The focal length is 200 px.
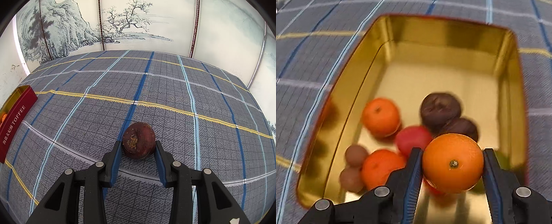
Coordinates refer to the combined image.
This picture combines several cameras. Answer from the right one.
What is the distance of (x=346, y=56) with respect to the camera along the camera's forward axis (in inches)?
10.86

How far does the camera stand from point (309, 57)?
11.18 inches

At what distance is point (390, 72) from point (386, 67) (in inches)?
0.41

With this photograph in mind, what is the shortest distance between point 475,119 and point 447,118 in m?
0.04

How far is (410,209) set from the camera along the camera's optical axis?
0.08m

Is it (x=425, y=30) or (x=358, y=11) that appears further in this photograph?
(x=358, y=11)

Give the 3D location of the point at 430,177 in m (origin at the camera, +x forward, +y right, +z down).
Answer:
(0.103, 0.008, 0.035)

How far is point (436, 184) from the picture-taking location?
103 mm

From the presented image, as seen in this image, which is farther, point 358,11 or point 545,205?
point 358,11

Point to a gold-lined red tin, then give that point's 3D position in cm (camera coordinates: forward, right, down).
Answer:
(447, 33), at (24.3, 4.2, -10.1)

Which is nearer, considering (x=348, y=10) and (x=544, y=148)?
(x=544, y=148)

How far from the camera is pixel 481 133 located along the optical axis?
0.651 ft

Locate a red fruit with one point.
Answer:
(413,140)

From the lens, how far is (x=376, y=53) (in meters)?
0.26

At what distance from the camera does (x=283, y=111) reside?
23.6 centimetres

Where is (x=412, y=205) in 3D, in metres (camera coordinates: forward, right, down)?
(0.083, -0.002, 0.041)

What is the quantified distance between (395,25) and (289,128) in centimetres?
19.2

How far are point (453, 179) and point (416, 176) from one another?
0.061ft

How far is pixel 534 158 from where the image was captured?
6.76 inches
